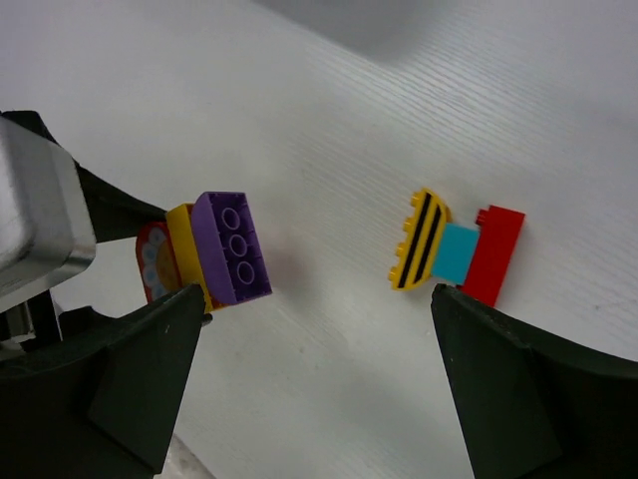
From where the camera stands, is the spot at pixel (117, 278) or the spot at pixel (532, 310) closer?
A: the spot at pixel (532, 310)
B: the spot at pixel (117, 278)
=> A
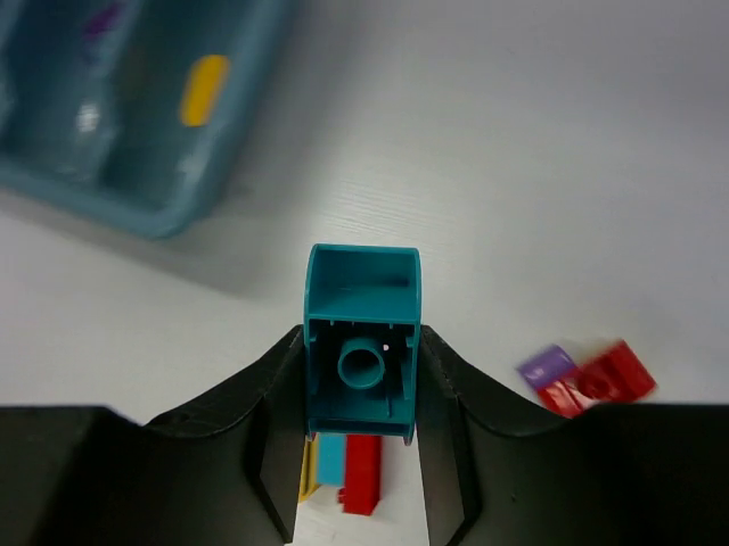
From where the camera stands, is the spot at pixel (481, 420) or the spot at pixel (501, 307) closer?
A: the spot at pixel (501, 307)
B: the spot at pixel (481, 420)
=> B
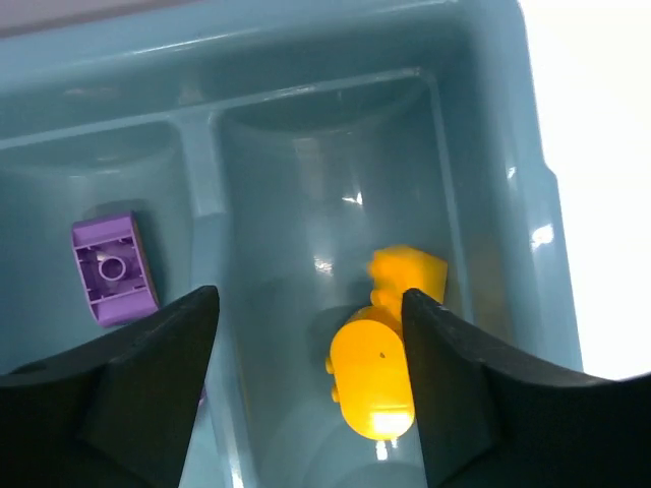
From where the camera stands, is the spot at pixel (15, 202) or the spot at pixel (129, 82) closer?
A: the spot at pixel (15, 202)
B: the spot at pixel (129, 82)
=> B
